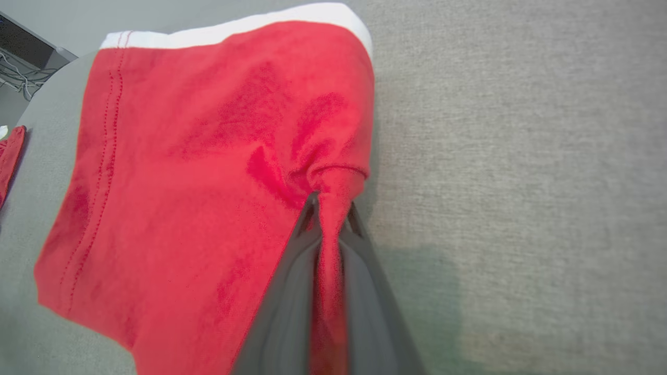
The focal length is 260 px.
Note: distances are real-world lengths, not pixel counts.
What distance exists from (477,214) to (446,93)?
0.070 meters

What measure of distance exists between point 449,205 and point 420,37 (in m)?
0.116

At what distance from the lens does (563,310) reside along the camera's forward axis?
0.315 feet

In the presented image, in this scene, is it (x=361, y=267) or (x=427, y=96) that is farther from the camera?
(x=427, y=96)

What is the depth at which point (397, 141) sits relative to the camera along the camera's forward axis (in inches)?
5.55

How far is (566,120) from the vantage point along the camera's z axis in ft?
0.388

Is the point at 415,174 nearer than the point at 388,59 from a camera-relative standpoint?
Yes

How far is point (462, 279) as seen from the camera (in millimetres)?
110

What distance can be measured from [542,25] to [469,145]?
9.1 centimetres

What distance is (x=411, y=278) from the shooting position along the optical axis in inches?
4.58

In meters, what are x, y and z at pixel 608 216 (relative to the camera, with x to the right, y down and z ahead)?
(0.114, 0.014, 0.100)

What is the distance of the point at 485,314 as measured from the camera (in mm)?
104

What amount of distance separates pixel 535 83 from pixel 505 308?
4.45 inches

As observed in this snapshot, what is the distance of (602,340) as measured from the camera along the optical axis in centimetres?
8.9

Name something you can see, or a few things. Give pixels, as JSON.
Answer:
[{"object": "white band", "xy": [245, 26]}]

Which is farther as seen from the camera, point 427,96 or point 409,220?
point 427,96

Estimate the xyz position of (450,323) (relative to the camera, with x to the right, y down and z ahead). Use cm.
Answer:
(5.0, 6.0, 10.7)

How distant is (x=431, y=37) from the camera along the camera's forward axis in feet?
0.537
